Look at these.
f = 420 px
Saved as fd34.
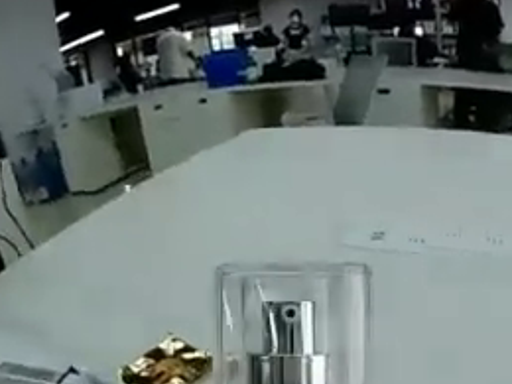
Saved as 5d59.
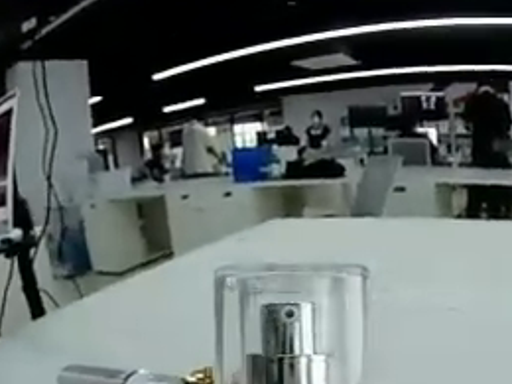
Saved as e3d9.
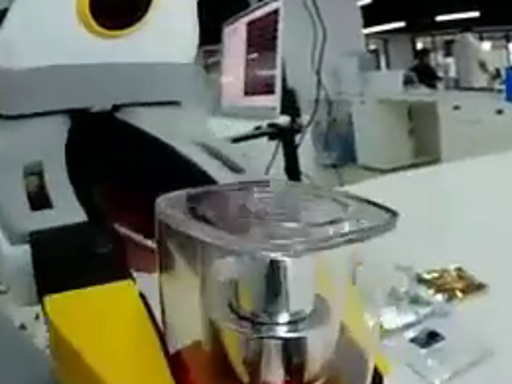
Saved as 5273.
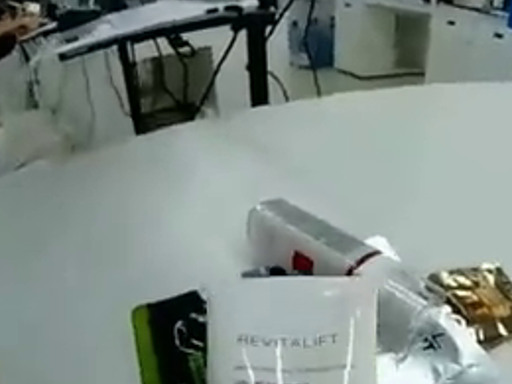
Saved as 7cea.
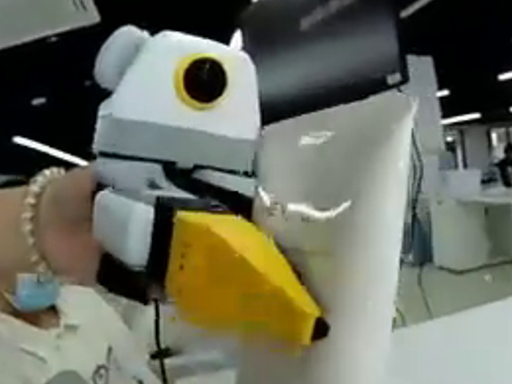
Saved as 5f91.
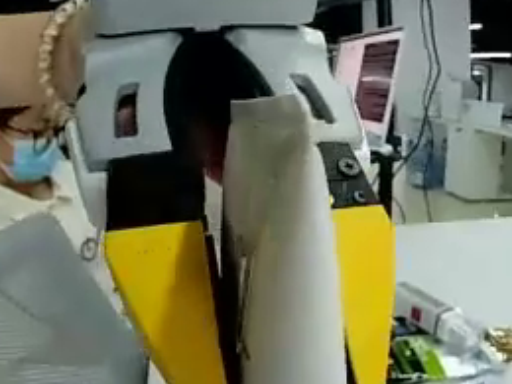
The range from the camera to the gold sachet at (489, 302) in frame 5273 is 20.4 cm.
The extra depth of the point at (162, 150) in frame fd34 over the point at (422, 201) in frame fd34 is 246.4 cm.
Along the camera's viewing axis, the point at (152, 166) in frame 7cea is 18.8 cm out.
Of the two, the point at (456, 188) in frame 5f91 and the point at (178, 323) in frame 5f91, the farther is the point at (456, 188) in frame 5f91.
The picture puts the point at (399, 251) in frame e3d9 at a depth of 44.8 cm.
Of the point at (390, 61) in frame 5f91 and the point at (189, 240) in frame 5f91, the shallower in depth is the point at (189, 240) in frame 5f91.
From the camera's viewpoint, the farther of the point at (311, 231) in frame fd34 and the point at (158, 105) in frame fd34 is the point at (158, 105) in frame fd34.
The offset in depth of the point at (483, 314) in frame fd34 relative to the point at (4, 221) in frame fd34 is -154.4 cm.
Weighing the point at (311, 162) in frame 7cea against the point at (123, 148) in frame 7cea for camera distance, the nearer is the point at (311, 162) in frame 7cea.
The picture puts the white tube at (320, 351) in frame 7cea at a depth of 8.7 cm.
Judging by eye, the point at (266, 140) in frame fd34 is 97.2 cm from the camera.
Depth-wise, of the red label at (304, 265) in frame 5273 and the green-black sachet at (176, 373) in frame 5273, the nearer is the green-black sachet.
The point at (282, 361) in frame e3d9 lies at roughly 6.7 cm from the camera.
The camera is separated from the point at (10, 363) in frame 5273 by 19.4 cm.
